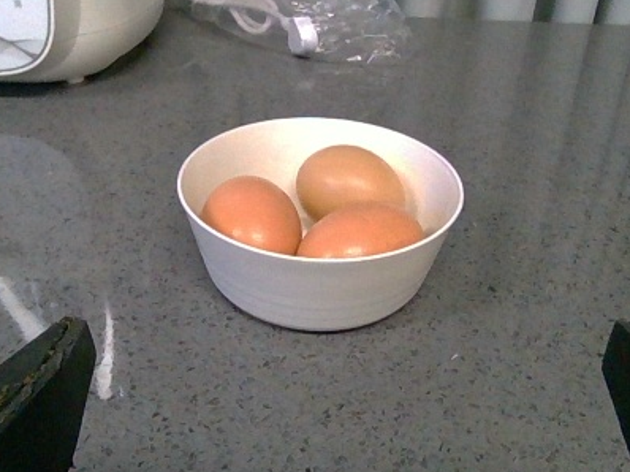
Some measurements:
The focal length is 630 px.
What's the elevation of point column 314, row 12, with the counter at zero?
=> ~3.7 centimeters.
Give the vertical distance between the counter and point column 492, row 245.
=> ~0.0 centimeters.
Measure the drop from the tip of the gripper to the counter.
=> ~10.8 centimeters.
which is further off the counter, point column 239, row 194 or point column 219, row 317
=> Point column 239, row 194.
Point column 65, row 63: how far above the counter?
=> ~2.6 centimeters.
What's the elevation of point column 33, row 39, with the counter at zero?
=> ~4.9 centimeters.
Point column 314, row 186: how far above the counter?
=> ~3.3 centimeters.
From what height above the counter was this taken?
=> ~17.8 centimeters.
